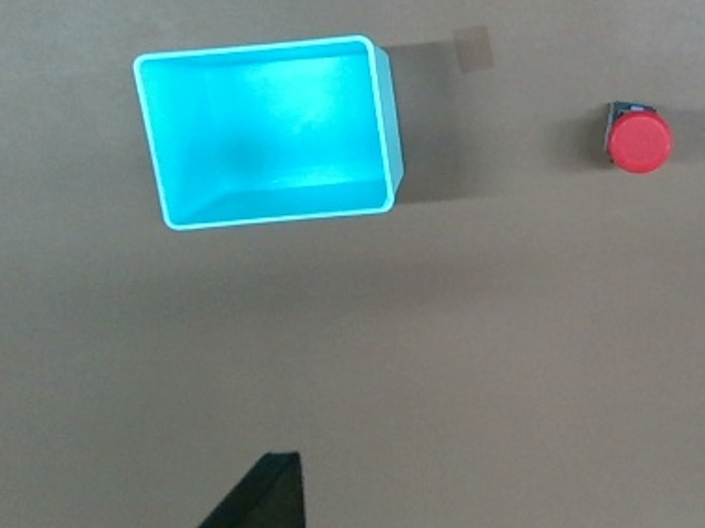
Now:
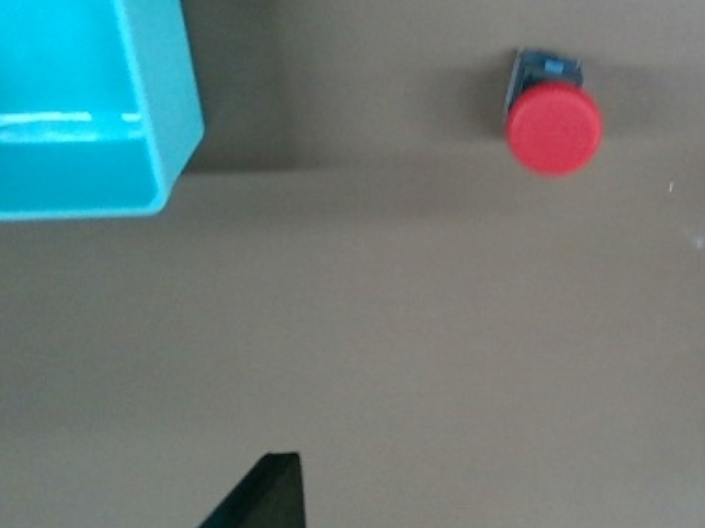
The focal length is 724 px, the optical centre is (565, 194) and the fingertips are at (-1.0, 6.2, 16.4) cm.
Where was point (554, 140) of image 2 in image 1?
[639, 147]
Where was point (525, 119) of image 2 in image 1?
[619, 135]
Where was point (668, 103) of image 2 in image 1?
out of view
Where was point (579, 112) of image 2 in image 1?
[655, 128]
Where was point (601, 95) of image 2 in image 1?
[671, 125]
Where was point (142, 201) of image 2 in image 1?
[377, 204]
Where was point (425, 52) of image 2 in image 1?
[549, 110]
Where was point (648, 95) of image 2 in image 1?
out of view
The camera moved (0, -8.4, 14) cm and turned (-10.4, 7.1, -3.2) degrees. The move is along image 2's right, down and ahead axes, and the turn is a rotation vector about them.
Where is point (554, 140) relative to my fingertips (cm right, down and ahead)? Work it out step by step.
Match in image 1: (639, 147)
Lens distortion: small
Corrected for the turn = (639, 147) rotated by (10.4, -7.1, 3.2) degrees = (556, 14)
Shift in y = 14 − 140 = -126 px
Pixels from centre = 14 − 194 = -180 px
Depth = (focal length × move down − pixels from centre × move ahead) / shift = (724 × (-8.4) − (-180) × 14) / (-126) = (-6081.6 − (-2520)) / (-126) = -3561.6 / (-126) = 28.3 cm
Right of the camera = (x − centre x) × depth / focal length = (554 − 565) × 28.3 / 724 = -0.4 cm
Down from the camera = (y − centre y) × depth / focal length = (140 − 194) × 28.3 / 724 = -2.1 cm
From the fingertips = (right, down, depth) − fingertips = (-0.4, -2.1, 28.3) − (-1.0, 6.2, 16.4) = (0.6, -8.3, 11.9) cm
Would closing now pinch that exact spot? no
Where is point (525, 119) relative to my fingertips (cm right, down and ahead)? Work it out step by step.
Match in image 1: (619, 135)
Lens distortion: small
Corrected for the turn = (619, 135) rotated by (10.4, -7.1, 3.2) degrees = (536, 0)
Shift in y = 0 − 119 = -119 px
Pixels from centre = 0 − 194 = -194 px
Depth = (focal length × move down − pixels from centre × move ahead) / shift = (724 × (-8.4) − (-194) × 14) / (-119) = (-6081.6 − (-2716)) / (-119) = -3365.6 / (-119) = 28.3 cm
Right of the camera = (x − centre x) × depth / focal length = (525 − 565) × 28.3 / 724 = -1.6 cm
Down from the camera = (y − centre y) × depth / focal length = (119 − 194) × 28.3 / 724 = -2.9 cm
From the fingertips = (right, down, depth) − fingertips = (-1.6, -2.9, 28.3) − (-1.0, 6.2, 16.4) = (-0.6, -9.1, 11.9) cm
Would closing now pinch that exact spot? no
